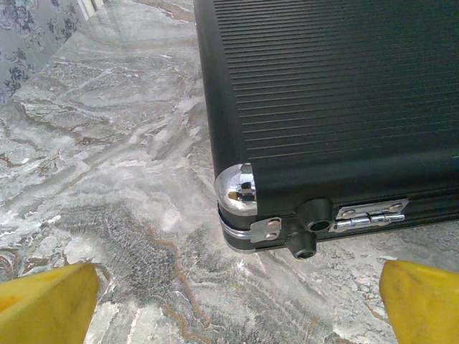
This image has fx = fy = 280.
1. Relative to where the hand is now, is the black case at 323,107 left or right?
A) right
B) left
A
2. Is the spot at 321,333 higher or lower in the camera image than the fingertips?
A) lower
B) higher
A
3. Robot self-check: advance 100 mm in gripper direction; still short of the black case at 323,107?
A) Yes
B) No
B
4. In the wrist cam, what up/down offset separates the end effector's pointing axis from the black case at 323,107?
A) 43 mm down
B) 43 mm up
B
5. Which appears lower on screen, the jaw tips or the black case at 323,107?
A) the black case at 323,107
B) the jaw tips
B
